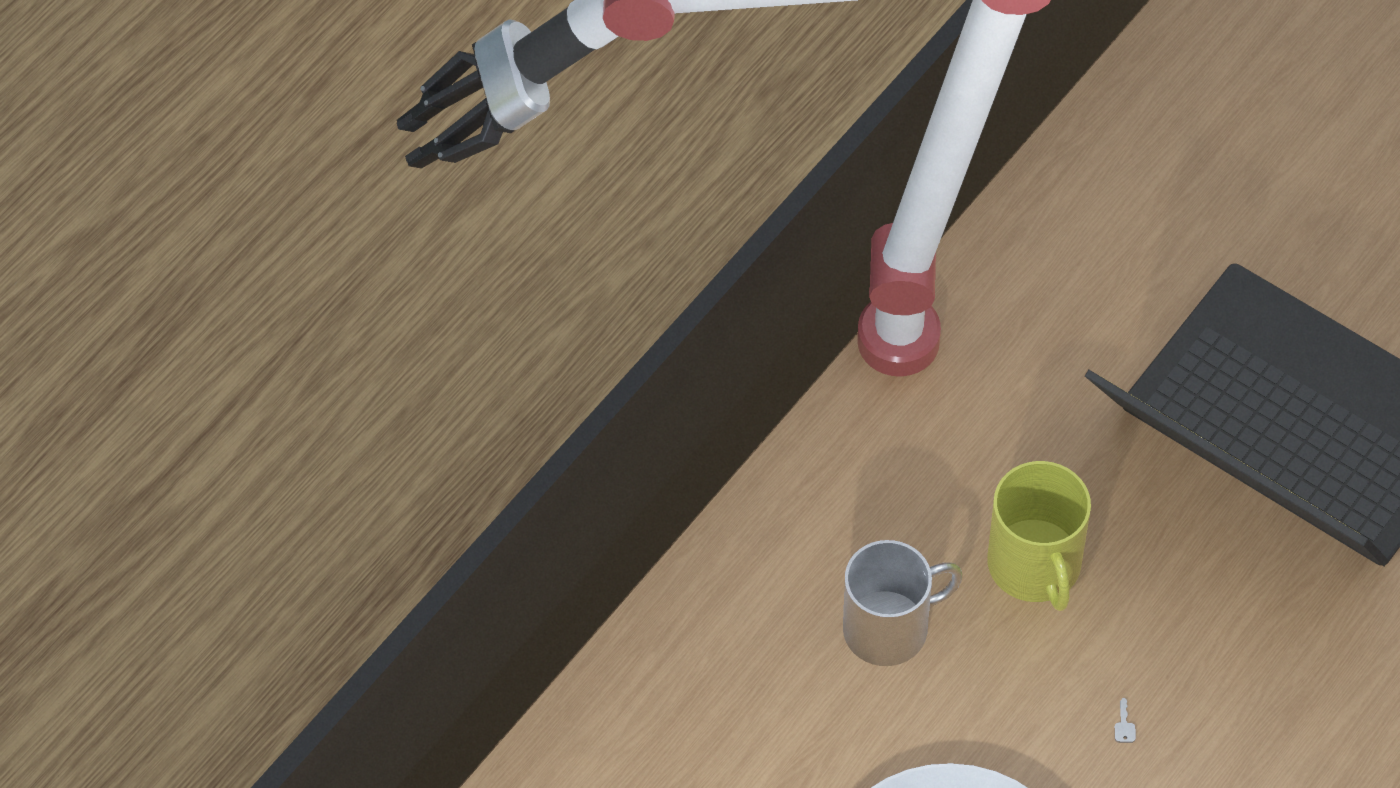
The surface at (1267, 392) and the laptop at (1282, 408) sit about two centimetres from each other.
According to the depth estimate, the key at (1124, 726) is three hundred thirty-five centimetres from the camera.
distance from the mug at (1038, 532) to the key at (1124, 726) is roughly twenty-two centimetres
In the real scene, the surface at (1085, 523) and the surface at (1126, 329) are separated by thirty-two centimetres, point to point.
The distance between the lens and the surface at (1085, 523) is three hundred thirty-three centimetres.
